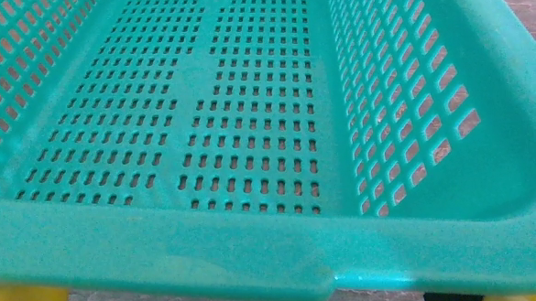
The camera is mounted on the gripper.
How far off are the gripper fingertips from the teal basket at (224, 252)?
1.4 inches
